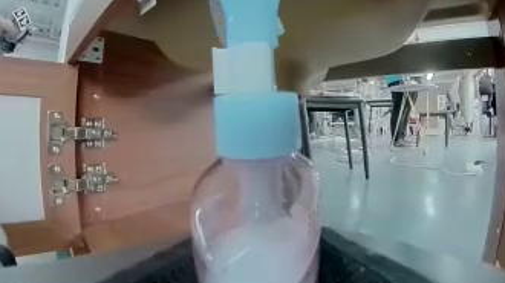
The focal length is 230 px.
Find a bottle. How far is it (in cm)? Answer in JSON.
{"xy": [256, 202], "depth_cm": 6.5}
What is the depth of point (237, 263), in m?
0.063
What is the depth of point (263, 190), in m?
0.065
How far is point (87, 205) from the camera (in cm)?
31.3
